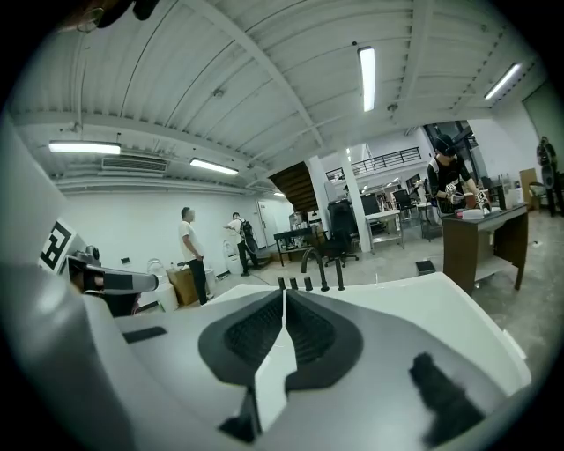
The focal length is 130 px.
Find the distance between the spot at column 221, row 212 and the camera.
The spot at column 221, row 212 sits about 4.06 m away.
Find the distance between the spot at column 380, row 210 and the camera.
The spot at column 380, row 210 sits about 2.97 m away.
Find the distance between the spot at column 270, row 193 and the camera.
The spot at column 270, row 193 sits about 5.62 m away.
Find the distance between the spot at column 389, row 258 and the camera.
The spot at column 389, row 258 sits about 2.07 m away.
